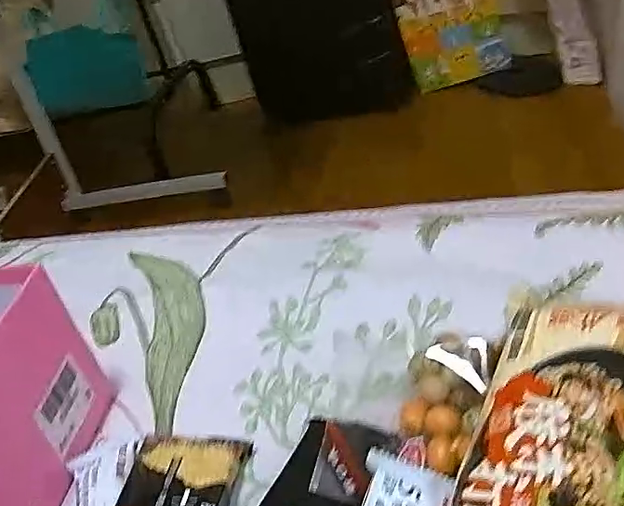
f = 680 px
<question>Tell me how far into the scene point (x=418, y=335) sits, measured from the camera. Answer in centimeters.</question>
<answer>Somewhere near 41.0 cm.</answer>
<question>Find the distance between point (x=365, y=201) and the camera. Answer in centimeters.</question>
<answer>Roughly 139.2 cm.</answer>
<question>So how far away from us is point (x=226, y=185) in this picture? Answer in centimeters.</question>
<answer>About 150.6 cm.</answer>
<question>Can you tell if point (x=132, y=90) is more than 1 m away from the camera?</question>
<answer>yes</answer>
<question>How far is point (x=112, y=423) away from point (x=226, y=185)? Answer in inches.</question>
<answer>Just about 44.6 in.</answer>
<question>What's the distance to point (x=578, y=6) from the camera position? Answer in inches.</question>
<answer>Roughly 60.5 in.</answer>
